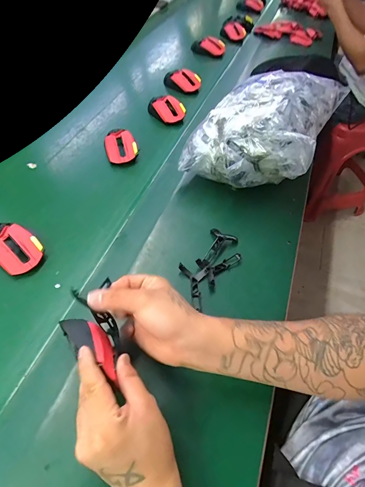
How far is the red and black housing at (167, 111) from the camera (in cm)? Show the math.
Opposite edges: (147, 110), (186, 110)
Actual span ≈ 9.4 cm
Span in the image = 186 − 147 = 39 px
Focal length ≈ 310 px
Depth = focal length × actual span / span in the image = 310 × 9.4 / 39 = 74.7 cm
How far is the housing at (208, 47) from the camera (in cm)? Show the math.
Opposite edges: (193, 42), (225, 50)
Actual span ≈ 10.6 cm
Span in the image = √((225 − 193)² + (50 − 42)²) = 33 px
Depth = focal length × actual span / span in the image = 310 × 10.6 / 33 = 99.6 cm
